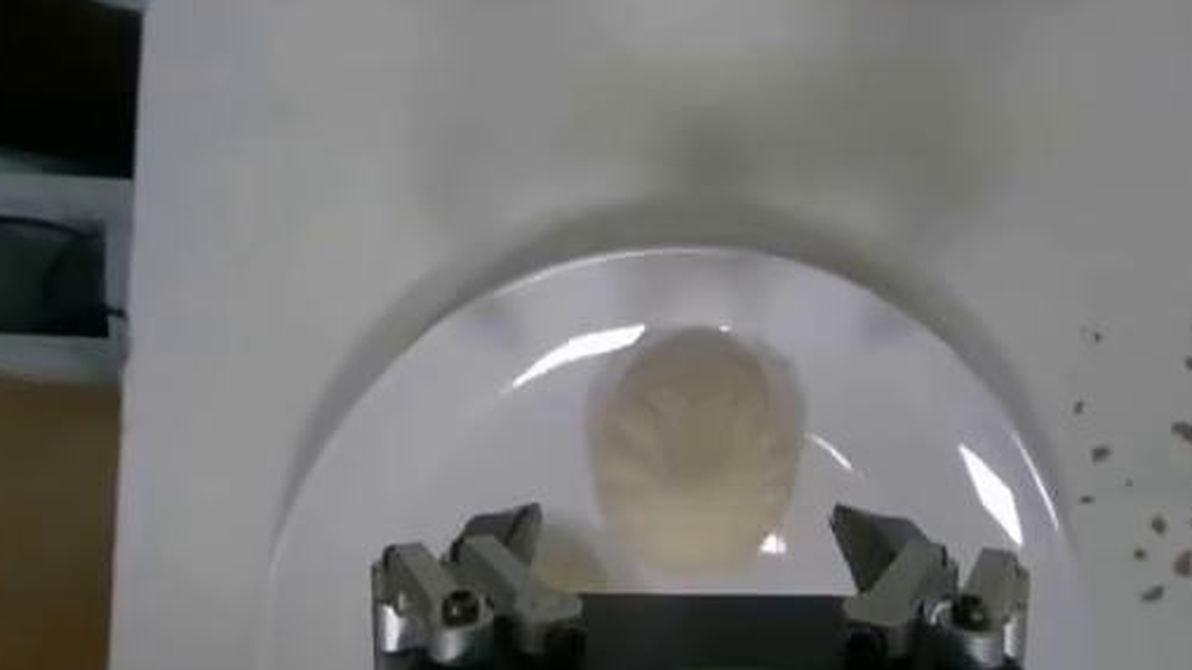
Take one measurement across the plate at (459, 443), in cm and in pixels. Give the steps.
Physical size ~ 29.7 cm
Opposite edges: (293, 506), (1054, 508)
Size in pixels = sqrt((1054 - 293)**2 + (508 - 506)**2) = 761 px
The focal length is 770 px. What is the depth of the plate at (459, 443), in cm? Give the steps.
Depth = focal length * physical size / size in pixels = 770 * 29.7 / 761 = 30.1 cm
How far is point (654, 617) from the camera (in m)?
0.165
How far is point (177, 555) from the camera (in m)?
0.300
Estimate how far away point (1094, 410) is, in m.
0.321
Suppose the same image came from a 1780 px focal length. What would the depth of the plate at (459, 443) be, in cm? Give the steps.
Depth = focal length * physical size / size in pixels = 1780 * 29.7 / 761 = 69.5 cm
